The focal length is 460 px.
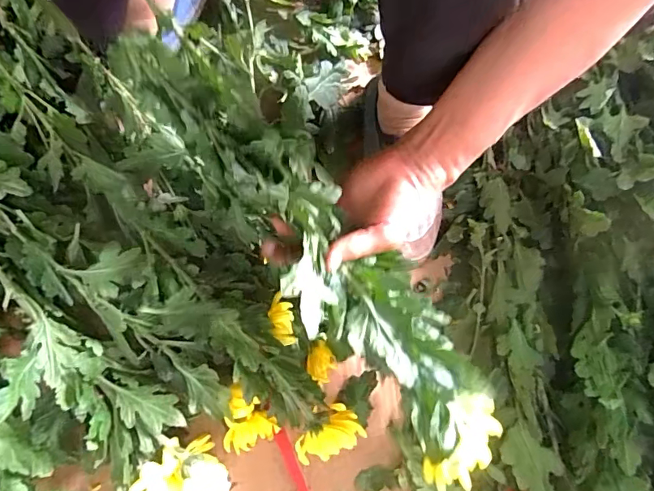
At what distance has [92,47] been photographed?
504mm

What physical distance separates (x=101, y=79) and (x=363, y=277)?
0.353 metres

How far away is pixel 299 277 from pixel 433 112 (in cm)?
17.0

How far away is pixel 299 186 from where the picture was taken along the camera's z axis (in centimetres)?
38.9

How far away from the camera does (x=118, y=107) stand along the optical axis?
0.500m

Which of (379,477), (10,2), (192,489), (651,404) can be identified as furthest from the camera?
(10,2)

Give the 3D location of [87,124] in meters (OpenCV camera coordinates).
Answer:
(-0.259, -0.130, 0.496)

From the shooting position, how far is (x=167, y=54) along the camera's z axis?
15.73 inches

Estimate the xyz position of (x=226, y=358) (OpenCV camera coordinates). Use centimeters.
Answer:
(-9.3, 10.4, 42.3)

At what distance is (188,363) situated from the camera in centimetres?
42.6

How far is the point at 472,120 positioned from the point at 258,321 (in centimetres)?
25.2

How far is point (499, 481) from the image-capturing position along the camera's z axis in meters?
0.437

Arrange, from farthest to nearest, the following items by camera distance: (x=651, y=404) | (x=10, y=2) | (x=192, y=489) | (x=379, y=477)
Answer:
(x=10, y=2) > (x=379, y=477) > (x=192, y=489) > (x=651, y=404)

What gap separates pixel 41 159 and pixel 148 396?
0.276 metres

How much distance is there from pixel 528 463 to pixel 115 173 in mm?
496

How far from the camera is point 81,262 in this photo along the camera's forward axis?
454mm

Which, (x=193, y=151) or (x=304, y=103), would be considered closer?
(x=193, y=151)

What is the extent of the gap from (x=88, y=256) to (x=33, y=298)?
66 millimetres

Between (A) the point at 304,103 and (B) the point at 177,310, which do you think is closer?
(B) the point at 177,310

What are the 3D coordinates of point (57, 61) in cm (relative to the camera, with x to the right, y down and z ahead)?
(-30.1, -20.5, 51.4)

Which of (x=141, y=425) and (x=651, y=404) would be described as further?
(x=141, y=425)

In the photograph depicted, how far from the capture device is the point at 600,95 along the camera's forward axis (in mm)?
461

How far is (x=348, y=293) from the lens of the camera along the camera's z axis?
1.247ft
